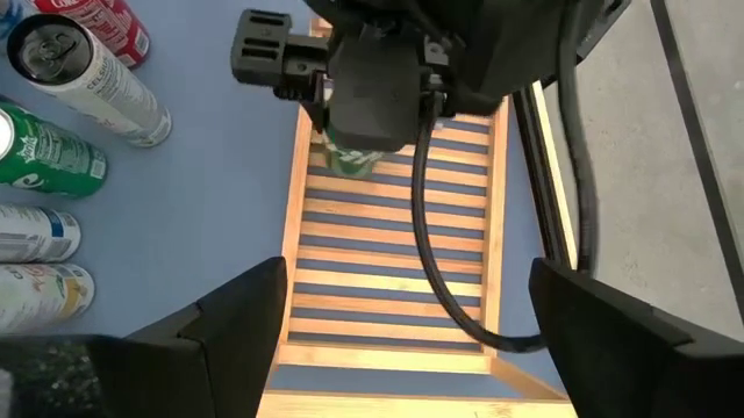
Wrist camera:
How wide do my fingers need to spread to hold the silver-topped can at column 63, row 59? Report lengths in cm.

5.3

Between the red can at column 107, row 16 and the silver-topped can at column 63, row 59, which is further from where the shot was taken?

red can

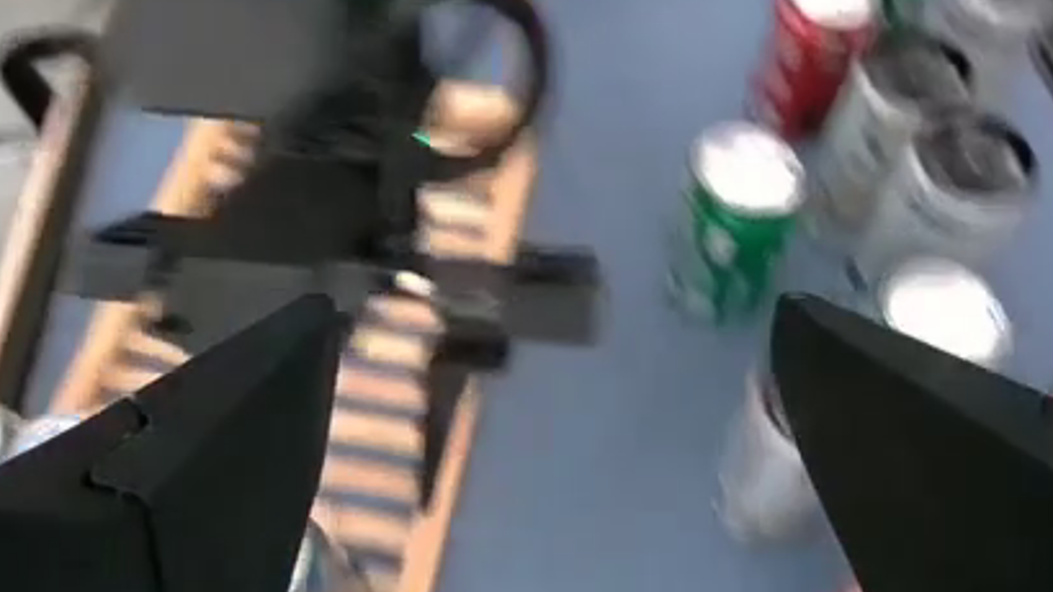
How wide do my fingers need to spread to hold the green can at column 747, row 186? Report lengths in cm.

5.8

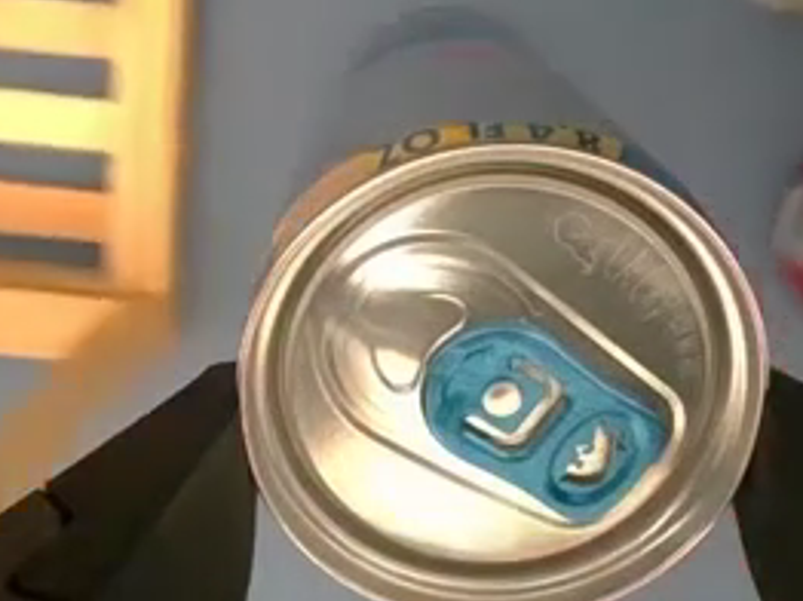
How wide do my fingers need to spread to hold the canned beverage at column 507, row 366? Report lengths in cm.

5.4

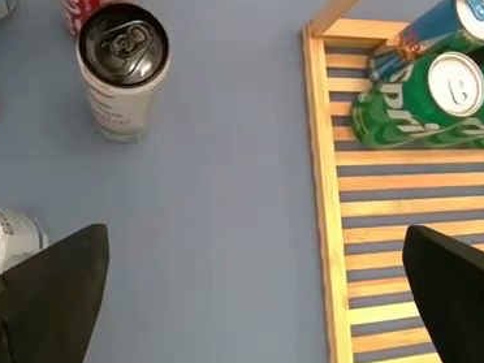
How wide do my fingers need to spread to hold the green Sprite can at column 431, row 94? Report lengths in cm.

6.1

